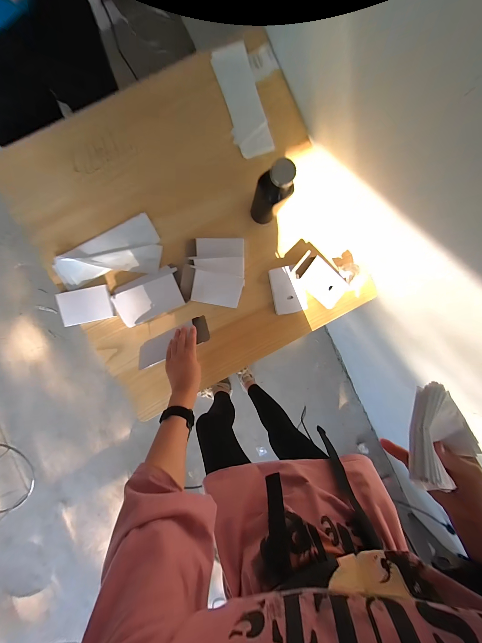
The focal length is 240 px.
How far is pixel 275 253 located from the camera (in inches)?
27.12

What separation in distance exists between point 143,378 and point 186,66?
0.836 metres

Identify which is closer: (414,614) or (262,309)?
(414,614)

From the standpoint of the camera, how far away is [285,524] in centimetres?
42.8

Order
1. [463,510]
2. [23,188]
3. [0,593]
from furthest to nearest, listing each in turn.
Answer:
[0,593] > [23,188] > [463,510]

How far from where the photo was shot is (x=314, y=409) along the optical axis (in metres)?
1.410

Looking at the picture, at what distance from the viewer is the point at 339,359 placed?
53.64 inches

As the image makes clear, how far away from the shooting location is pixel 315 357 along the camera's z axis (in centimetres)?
136.7

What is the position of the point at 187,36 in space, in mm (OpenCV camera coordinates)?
(-234, -1238, 1061)

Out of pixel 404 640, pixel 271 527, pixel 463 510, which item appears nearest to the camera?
pixel 404 640

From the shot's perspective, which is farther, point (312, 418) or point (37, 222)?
point (312, 418)

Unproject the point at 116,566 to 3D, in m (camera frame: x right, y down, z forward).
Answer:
(-0.122, 0.240, 0.239)

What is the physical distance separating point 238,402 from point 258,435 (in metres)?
0.213

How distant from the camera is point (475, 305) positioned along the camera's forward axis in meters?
0.502

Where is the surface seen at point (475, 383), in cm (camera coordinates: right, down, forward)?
(55.6, 14.8, 58.0)

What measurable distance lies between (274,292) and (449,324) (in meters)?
0.429

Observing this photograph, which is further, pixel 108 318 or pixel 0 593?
pixel 0 593

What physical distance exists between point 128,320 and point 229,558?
54.8cm

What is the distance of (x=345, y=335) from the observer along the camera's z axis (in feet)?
3.815

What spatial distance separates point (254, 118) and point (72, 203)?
0.524 metres

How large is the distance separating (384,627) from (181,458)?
0.982 ft

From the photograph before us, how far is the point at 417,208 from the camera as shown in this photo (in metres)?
0.553

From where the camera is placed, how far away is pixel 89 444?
49.16 inches
